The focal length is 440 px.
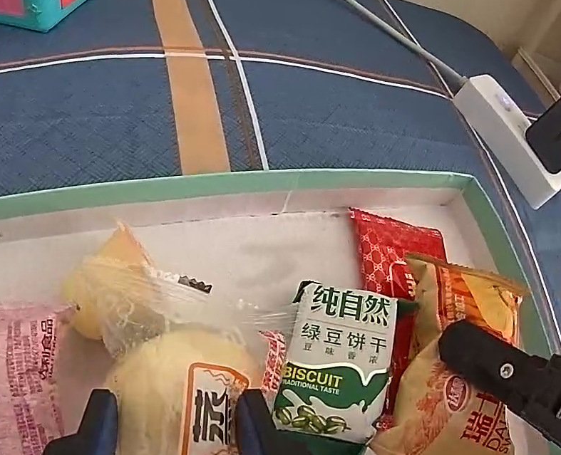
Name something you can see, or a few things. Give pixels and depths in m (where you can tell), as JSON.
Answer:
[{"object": "clear-wrapped yellow bun", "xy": [174, 407]}, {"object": "green biscuit pack", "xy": [338, 372], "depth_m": 0.158}, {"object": "red pack", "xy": [388, 250], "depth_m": 0.222}, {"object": "yellow jelly cup", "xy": [103, 286], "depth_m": 0.135}, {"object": "green-rimmed white tray", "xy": [523, 315]}]

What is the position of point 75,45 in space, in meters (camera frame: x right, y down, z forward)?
(-0.125, -0.124, 0.246)

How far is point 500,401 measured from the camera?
14.3 centimetres

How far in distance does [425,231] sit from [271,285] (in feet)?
0.340

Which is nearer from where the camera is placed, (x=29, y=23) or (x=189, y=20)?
(x=29, y=23)

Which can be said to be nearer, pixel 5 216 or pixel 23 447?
pixel 23 447

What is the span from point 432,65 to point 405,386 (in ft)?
1.041

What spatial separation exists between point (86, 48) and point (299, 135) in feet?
0.477

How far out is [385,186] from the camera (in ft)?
0.769

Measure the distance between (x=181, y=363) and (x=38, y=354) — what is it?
4.6cm

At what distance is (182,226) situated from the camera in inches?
7.84

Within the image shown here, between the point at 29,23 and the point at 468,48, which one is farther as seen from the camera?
the point at 468,48

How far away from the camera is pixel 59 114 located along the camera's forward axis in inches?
8.33

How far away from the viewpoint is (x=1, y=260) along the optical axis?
16.1cm

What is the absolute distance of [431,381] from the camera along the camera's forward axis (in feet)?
0.511

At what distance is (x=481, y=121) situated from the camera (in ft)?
1.099

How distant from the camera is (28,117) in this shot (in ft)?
0.672

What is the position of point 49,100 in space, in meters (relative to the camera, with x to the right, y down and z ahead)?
(-0.125, -0.076, 0.215)
